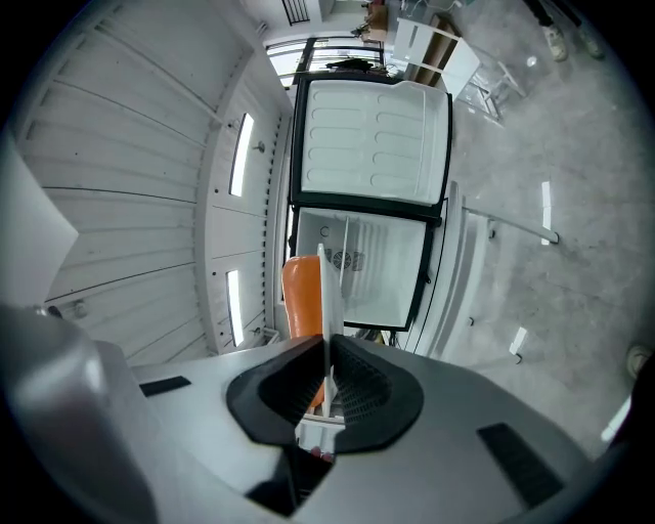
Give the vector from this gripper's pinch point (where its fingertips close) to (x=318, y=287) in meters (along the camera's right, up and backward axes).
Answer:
(-0.002, 0.033, -0.013)

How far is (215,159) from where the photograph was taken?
1297 mm

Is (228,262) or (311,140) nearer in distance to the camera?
(311,140)

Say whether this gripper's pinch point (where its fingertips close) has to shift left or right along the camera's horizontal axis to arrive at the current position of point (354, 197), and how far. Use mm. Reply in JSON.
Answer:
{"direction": "right", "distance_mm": 71}

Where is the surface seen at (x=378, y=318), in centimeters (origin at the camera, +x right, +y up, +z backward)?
(17.1, -20.8, -52.6)

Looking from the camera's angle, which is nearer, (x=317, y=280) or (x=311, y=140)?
(x=317, y=280)

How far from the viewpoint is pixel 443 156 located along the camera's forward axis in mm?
289

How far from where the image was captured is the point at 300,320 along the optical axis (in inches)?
4.86

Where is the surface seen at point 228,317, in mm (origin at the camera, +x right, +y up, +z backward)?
(-1643, -910, -2139)

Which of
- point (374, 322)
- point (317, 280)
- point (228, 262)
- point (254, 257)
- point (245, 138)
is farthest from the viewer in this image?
point (254, 257)

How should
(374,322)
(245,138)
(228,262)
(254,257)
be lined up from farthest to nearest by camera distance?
(254,257) > (228,262) > (245,138) > (374,322)

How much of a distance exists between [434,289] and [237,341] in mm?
2456

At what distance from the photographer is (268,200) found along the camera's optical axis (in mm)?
3025

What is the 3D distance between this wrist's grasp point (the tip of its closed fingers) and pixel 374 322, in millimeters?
463

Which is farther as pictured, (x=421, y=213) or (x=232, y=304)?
(x=232, y=304)

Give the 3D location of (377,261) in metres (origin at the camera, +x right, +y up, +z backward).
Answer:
(0.207, -0.001, -0.671)

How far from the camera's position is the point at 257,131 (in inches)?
82.70

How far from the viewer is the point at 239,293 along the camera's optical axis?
2.451m

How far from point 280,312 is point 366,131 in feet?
12.328

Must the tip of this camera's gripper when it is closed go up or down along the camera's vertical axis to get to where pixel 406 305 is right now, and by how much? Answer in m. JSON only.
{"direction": "down", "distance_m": 0.101}

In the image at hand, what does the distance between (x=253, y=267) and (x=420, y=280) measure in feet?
9.781

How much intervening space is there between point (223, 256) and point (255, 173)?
1575 mm

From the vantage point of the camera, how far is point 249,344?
2.712m

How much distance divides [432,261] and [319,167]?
17.70 inches

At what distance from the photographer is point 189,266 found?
1417mm

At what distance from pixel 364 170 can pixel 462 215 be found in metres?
0.299

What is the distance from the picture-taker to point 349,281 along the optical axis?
0.687 m
